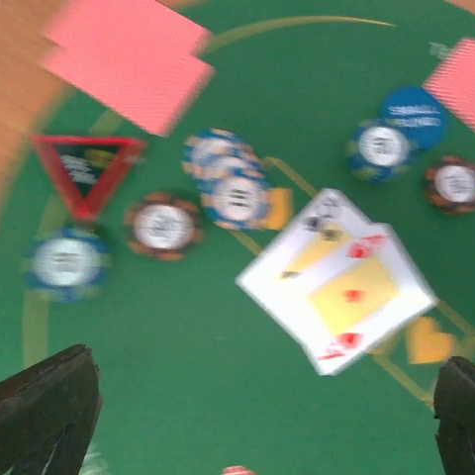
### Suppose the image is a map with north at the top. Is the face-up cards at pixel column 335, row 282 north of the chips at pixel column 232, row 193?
no

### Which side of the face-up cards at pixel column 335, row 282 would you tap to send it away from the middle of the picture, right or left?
left

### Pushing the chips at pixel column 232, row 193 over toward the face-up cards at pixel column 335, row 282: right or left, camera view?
right

